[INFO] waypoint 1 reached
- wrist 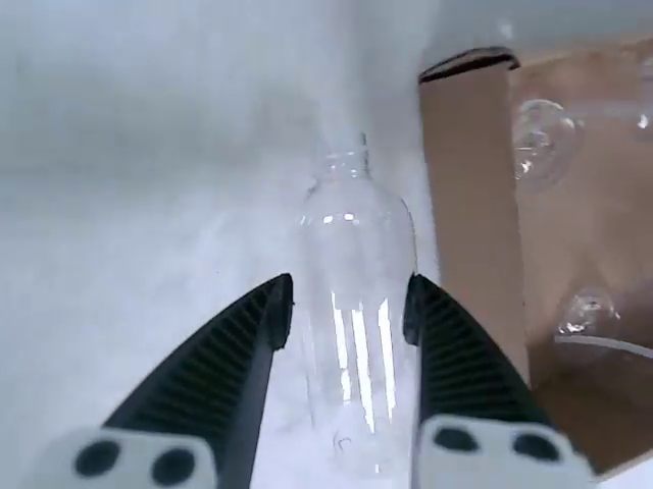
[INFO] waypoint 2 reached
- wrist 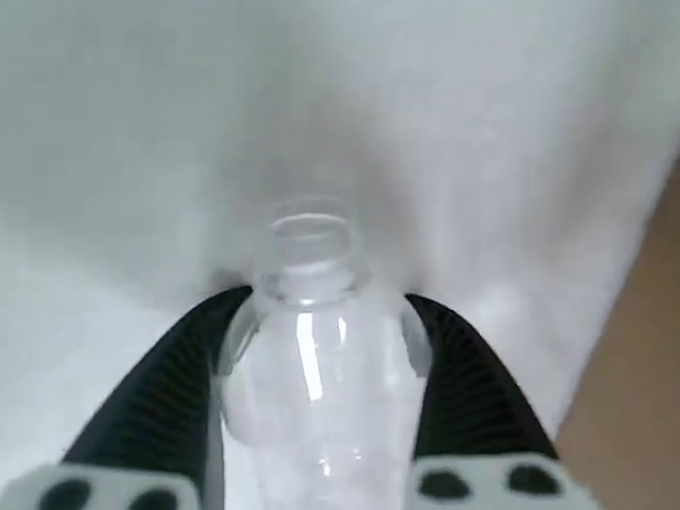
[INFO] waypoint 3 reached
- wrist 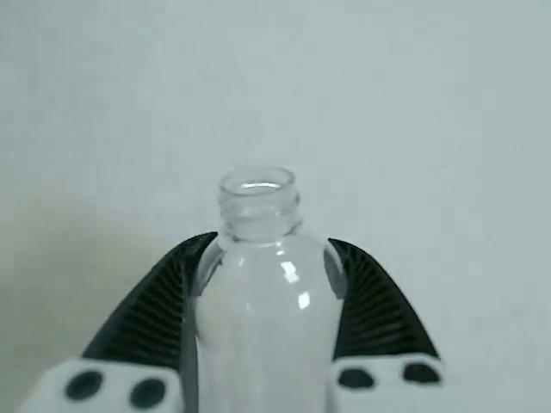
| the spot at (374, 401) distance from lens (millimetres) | 73 |
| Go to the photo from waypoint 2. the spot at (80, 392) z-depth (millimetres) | 145 |
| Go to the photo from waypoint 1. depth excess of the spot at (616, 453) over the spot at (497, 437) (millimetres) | 114 |
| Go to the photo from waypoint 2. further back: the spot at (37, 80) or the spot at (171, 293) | spot at (171, 293) |
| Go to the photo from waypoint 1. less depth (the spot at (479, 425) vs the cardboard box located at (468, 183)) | spot at (479, 425) |
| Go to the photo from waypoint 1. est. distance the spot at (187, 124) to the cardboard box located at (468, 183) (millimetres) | 104 |
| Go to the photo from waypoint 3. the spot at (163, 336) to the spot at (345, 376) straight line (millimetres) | 43 |
